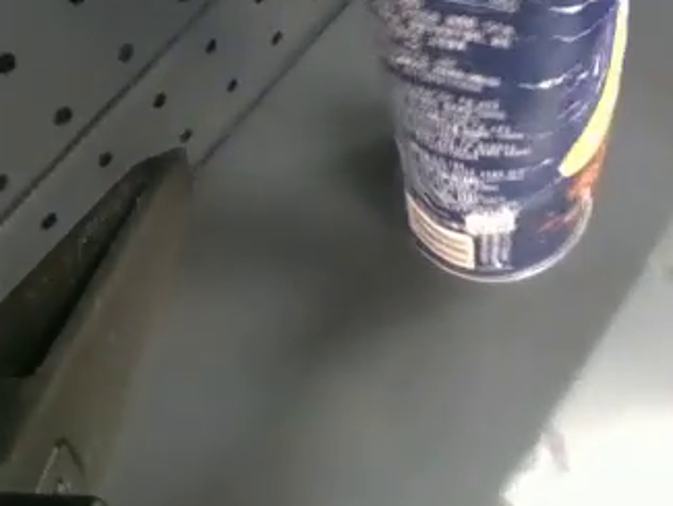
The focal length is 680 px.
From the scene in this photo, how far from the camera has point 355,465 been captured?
0.668 ft

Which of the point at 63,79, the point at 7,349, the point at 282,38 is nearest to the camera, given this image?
the point at 7,349

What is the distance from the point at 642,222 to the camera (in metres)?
0.220

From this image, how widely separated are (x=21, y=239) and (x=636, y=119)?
207 millimetres

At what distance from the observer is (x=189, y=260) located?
0.781 ft

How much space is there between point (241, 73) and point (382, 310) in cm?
9.9

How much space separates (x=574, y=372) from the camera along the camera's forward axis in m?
0.206

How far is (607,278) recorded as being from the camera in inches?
8.47

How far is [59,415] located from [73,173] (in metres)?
0.139

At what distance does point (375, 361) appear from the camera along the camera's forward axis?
215mm

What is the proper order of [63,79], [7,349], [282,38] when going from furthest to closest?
[282,38]
[63,79]
[7,349]

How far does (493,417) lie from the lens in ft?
0.672

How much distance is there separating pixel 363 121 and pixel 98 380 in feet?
0.571

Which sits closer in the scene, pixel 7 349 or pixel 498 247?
pixel 7 349

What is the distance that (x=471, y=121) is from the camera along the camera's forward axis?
145 millimetres

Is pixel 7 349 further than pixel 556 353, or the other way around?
pixel 556 353

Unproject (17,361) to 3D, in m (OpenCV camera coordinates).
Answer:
(-0.039, 0.013, 0.087)

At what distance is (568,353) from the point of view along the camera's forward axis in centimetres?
20.9

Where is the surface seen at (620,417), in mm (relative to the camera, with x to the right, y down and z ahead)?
(86, 50, 200)

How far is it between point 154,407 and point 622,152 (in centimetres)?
17.8

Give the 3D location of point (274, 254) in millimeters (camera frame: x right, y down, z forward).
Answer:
(-20, 0, 235)

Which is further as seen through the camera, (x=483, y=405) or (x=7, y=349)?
(x=483, y=405)

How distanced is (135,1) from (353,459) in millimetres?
144
